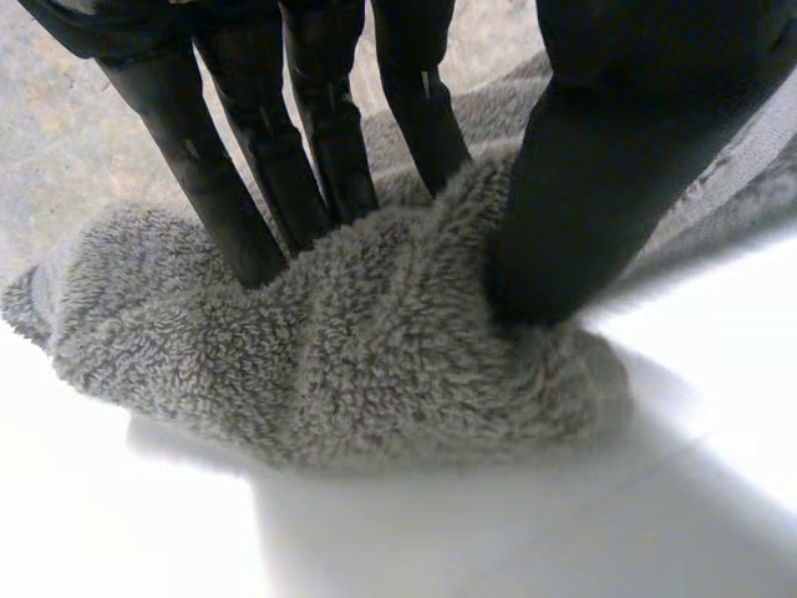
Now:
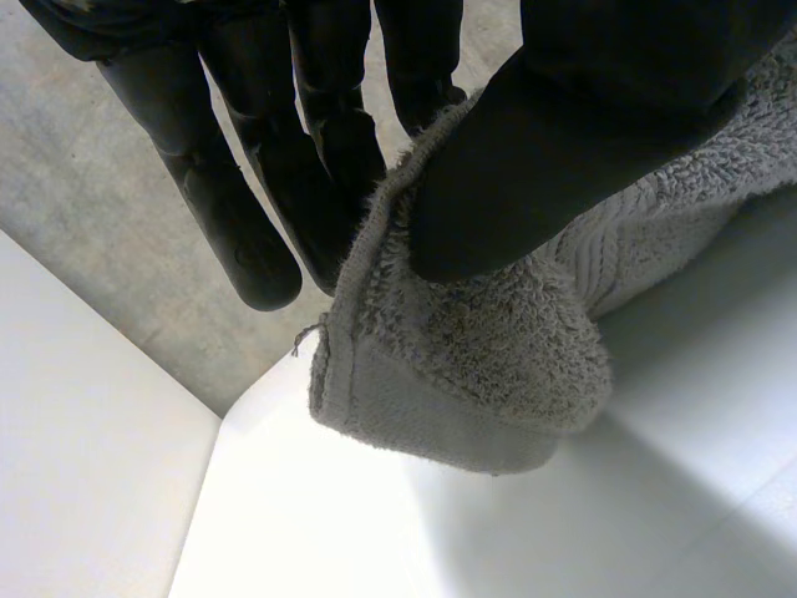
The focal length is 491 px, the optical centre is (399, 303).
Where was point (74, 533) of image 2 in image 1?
out of view
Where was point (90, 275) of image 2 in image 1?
out of view
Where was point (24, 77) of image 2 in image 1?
out of view
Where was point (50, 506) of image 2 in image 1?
out of view
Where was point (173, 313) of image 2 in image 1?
out of view
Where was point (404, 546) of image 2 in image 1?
out of view
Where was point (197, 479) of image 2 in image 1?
out of view
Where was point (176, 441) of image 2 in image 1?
out of view
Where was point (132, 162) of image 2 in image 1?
out of view
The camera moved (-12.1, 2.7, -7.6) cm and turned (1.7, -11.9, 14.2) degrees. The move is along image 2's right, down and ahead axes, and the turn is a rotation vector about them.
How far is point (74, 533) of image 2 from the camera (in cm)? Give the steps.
Same point in image 1: out of view, so can't triangulate
Estimated depth ≈ 35.7 cm
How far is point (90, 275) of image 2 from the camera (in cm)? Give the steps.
Same point in image 1: out of view, so can't triangulate
Estimated depth ≈ 59.4 cm
